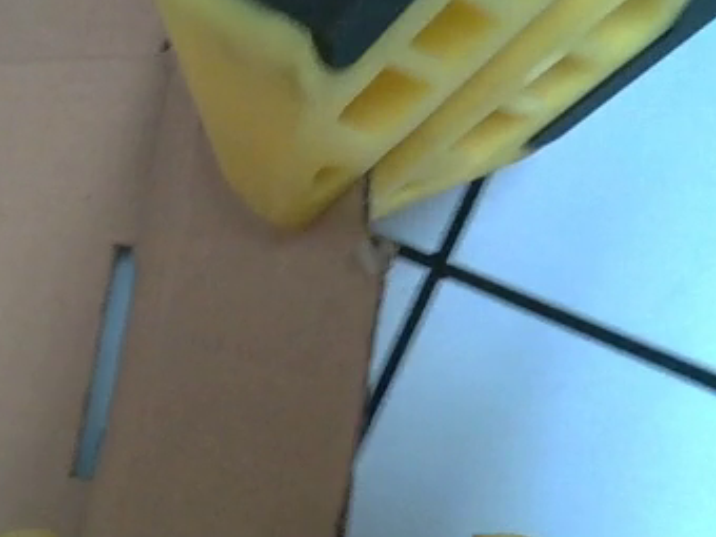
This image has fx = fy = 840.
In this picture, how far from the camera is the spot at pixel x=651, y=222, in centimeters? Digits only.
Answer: 18.0
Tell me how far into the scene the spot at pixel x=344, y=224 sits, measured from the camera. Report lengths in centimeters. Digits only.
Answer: 12.6
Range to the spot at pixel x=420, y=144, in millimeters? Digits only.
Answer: 120
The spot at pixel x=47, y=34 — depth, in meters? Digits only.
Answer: 0.245
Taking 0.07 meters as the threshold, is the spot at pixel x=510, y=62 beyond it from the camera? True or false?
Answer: True.
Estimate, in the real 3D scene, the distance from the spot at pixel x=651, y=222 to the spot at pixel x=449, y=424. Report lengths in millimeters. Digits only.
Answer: 60
